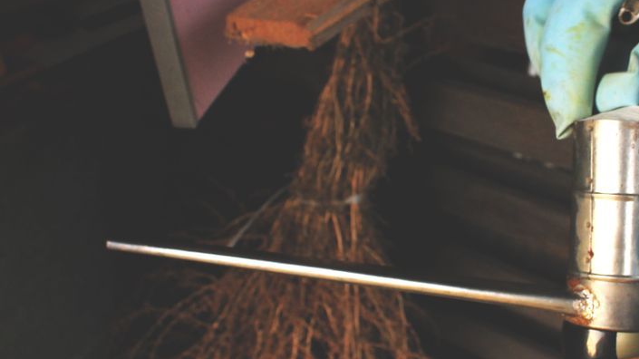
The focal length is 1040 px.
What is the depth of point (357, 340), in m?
0.849
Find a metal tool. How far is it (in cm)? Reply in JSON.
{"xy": [596, 243], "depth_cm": 53.4}
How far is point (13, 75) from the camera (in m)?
0.730
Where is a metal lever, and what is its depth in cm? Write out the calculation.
Position in the image: (375, 277)
Endpoints: (107, 245), (596, 306)
Size in the image = √((596 − 107)² + (306 − 245)²) = 493 px
Physical size ≈ 26.1 cm
Distance from the camera = focal length × physical size ÷ size in the image = 1040 × 26.1 ÷ 493 = 55.1 cm
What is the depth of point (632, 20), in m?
0.582
